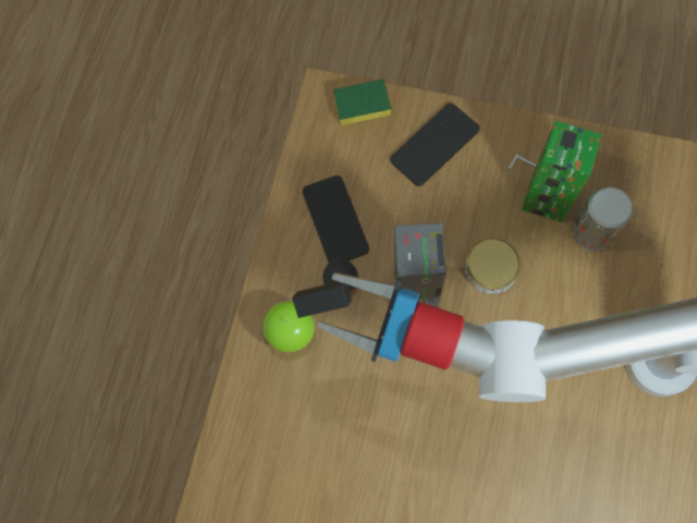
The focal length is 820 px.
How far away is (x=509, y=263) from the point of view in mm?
1290

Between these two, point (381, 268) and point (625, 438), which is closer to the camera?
point (625, 438)

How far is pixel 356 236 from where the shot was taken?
4.406 ft

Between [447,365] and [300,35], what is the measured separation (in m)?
1.701

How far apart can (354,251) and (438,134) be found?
0.819 feet

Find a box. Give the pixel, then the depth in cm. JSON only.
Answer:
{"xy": [420, 260], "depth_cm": 111.7}

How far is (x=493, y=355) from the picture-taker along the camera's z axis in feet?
3.123

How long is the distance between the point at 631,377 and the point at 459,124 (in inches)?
19.56

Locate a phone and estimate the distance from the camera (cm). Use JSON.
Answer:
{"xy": [435, 144], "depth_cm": 138.4}

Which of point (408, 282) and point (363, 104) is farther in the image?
point (363, 104)

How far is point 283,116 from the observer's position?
2369mm

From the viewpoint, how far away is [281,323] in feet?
4.072

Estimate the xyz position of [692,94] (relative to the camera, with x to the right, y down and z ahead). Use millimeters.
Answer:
(974, -474, 2325)

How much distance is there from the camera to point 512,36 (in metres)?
2.408

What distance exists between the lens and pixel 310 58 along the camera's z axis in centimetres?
242.0

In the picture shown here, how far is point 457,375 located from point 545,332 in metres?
0.332

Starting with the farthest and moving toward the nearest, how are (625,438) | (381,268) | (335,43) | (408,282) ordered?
(335,43) → (381,268) → (625,438) → (408,282)

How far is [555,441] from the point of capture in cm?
124.1

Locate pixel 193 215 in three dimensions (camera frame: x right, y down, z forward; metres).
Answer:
(-0.434, -0.130, 2.293)
